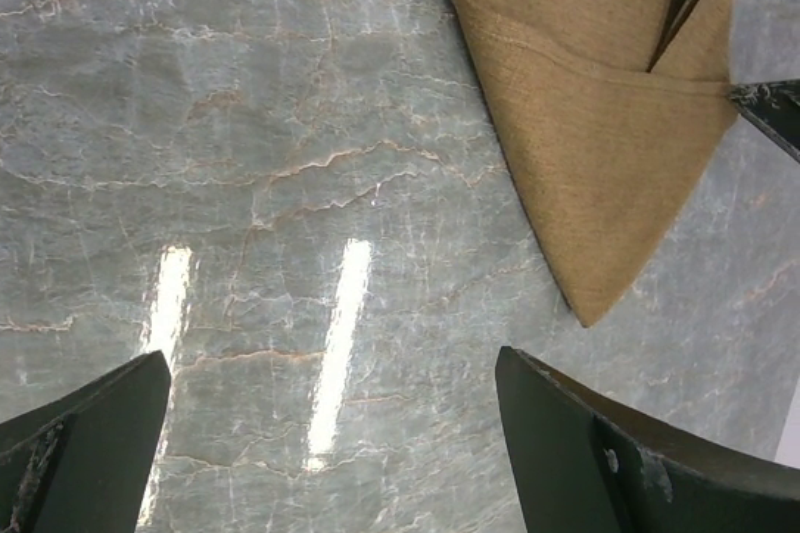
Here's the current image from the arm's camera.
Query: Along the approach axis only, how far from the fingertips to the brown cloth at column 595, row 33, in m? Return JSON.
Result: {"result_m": 0.277}
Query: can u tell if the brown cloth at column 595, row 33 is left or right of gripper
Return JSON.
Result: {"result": "right"}
